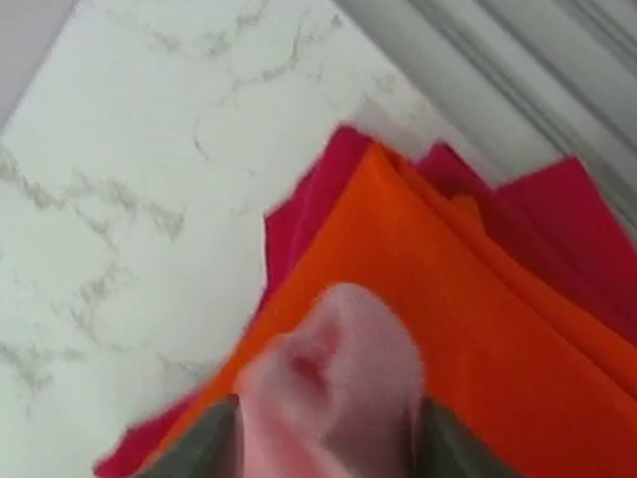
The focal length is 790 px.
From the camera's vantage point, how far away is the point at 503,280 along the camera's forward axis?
0.241 meters

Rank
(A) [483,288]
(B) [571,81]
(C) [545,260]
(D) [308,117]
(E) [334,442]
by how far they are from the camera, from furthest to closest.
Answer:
(D) [308,117]
(B) [571,81]
(C) [545,260]
(A) [483,288]
(E) [334,442]

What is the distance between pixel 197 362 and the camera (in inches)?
14.85

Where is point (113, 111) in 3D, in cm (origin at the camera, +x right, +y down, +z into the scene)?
(-10.4, -6.4, 40.9)

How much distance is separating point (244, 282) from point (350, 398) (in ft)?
0.707

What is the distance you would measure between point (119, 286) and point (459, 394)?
21.6 cm

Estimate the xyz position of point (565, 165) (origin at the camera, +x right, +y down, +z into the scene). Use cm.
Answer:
(9.1, -2.6, 28.9)

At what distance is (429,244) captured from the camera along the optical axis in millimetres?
257

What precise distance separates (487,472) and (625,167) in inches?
8.53

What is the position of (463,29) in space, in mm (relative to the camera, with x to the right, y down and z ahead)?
(60, -86, 330)

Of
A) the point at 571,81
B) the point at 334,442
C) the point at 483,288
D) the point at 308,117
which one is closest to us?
the point at 334,442

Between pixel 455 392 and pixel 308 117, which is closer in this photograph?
pixel 455 392

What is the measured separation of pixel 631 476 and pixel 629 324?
62mm

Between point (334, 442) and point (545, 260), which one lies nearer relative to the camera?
point (334, 442)

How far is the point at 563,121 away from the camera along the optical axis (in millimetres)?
305

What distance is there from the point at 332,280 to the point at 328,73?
10.6cm

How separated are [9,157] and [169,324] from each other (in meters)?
0.148

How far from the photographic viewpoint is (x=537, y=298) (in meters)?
0.236

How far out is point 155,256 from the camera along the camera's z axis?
39.3 cm

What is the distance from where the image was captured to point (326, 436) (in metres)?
0.146

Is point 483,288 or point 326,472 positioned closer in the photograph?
point 326,472

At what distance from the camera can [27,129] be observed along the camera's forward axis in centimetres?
44.3

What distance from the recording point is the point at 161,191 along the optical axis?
0.391m
